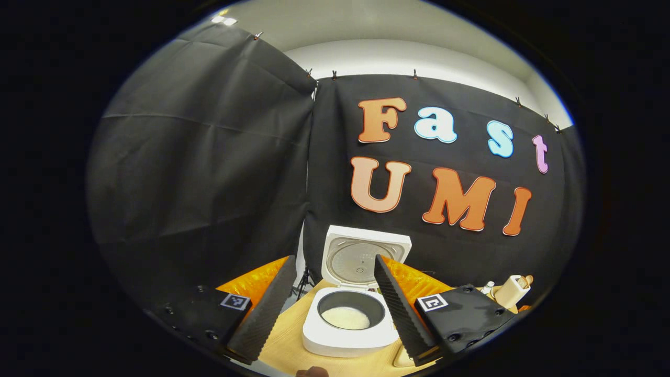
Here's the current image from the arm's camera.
The point at (337, 110) — depth? 98.4 centimeters
The point at (406, 84) is how far from the camera? 75.1 centimeters
How far back from the lens is the point at (394, 167)? 82.6 centimeters
Judging by depth only, is the point at (342, 195) nearer to the viewer than the point at (218, 178)? No
Depth of the point at (428, 247) from the viewer? 74.8 centimeters
Tell me how far into the scene the point at (341, 174) sits, measured from the camera. 100.8 centimeters
